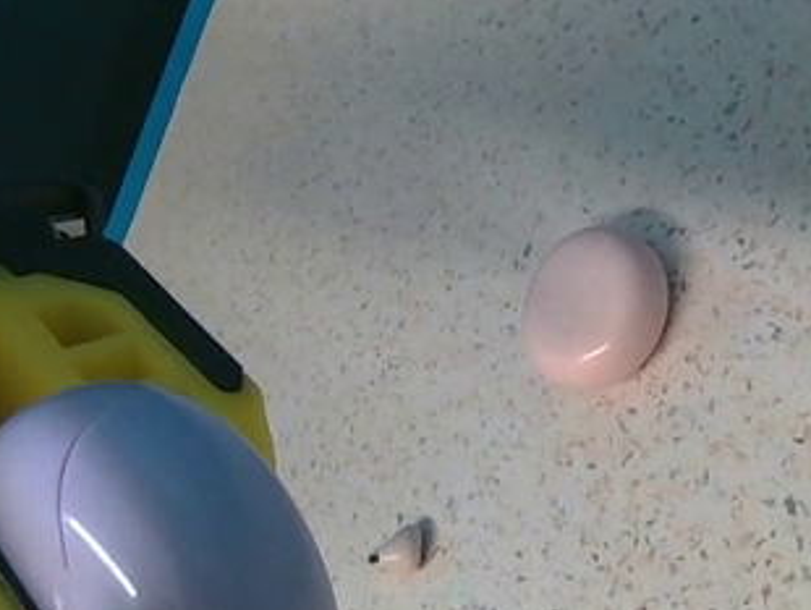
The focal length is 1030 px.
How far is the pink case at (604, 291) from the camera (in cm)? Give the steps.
True span ≈ 4.7 cm
Edge pixels: (560, 382), (633, 235)
Span in the image = √((633 - 560)² + (382 - 235)²) = 164 px
Depth = focal length × true span / span in the image = 1030 × 4.7 / 164 = 29.5 cm
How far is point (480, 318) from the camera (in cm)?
36.3
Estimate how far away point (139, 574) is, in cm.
9.0
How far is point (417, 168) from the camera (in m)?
0.421
